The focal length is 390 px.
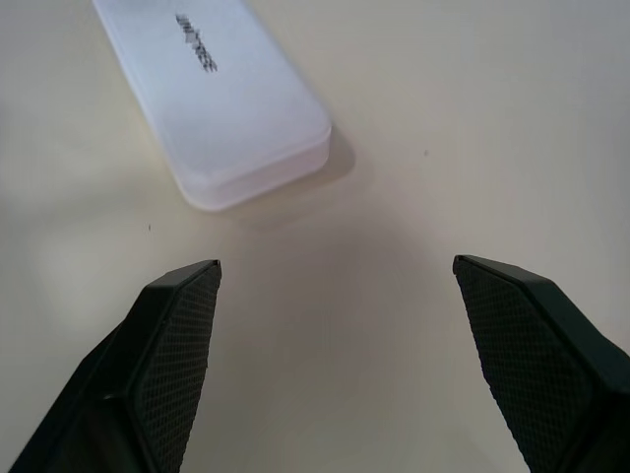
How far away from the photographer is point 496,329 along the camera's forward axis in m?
0.081

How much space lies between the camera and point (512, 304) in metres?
0.074

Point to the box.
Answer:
(212, 93)

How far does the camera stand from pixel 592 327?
2.48 inches

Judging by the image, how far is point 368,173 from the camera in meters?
0.182

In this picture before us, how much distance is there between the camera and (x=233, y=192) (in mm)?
163

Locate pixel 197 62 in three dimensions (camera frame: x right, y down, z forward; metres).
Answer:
(-0.051, -0.078, 0.174)

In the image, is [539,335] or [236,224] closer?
[539,335]

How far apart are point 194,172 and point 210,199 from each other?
0.54 inches

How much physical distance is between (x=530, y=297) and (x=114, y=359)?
0.071 metres

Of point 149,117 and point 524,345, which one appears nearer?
point 524,345

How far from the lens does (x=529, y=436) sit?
0.069 meters

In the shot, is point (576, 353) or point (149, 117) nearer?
point (576, 353)

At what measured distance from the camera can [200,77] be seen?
171 millimetres

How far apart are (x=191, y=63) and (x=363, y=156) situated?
90 millimetres

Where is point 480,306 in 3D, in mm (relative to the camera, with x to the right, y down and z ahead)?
(39, 16, 89)

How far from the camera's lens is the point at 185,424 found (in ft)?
0.243
